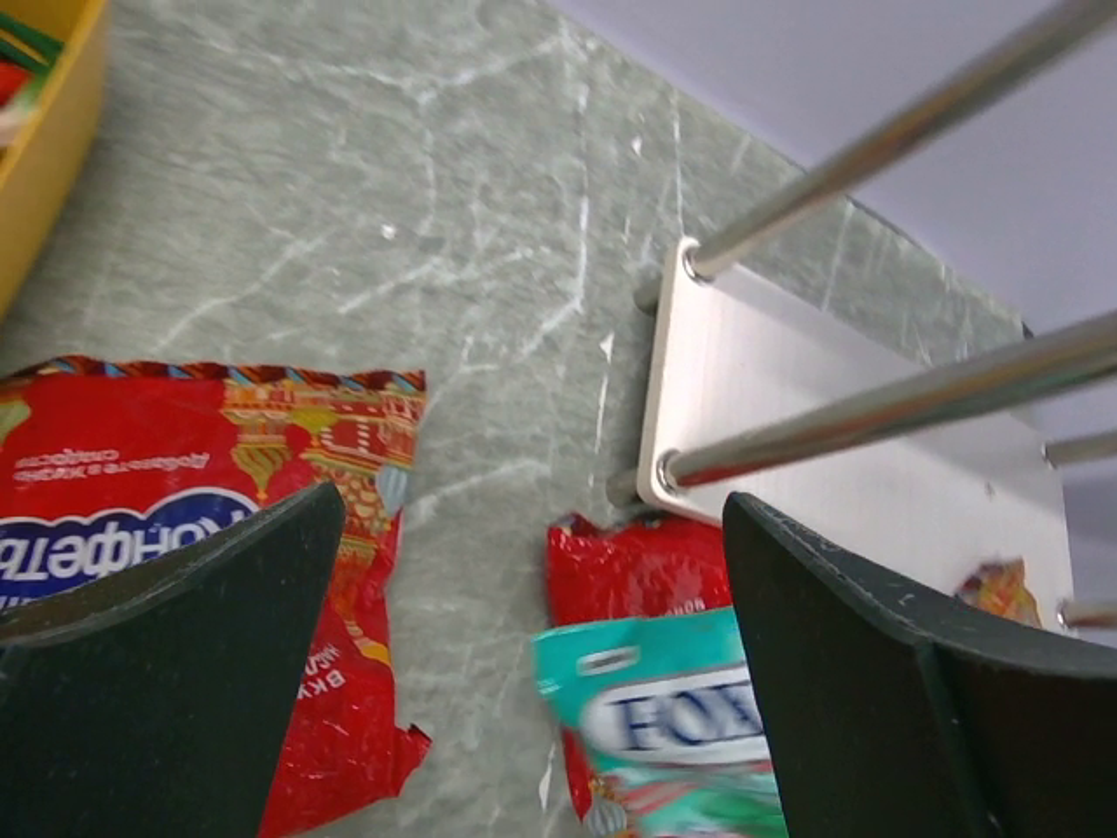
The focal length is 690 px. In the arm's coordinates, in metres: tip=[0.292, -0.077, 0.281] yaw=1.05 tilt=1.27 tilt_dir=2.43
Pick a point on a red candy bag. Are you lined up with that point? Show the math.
Red candy bag: pixel (130, 461)
Spot straight below the gripper: (290, 593)
Offset right in the picture ≈ -0.084 m
Offset up in the picture ≈ 0.046 m
Picture right, in the arm's axes = (cos(yaw), sin(yaw)) = (cos(1.05), sin(1.05)) = (0.498, 0.867)
Picture up, in the arm's axes = (-sin(yaw), cos(yaw)) = (-0.867, 0.498)
Move = offset right × picture right + offset up × picture up = -0.084 × (0.498, 0.867) + 0.046 × (-0.867, 0.498) = (-0.082, -0.050) m
Target = tip + move = (0.292, -0.077) + (-0.082, -0.050) = (0.210, -0.127) m
Length of the move = √((-0.082)² + (-0.050)²) = 0.096 m
Lined up (within 0.02 m)? 0.096 ≥ 0.02, so no
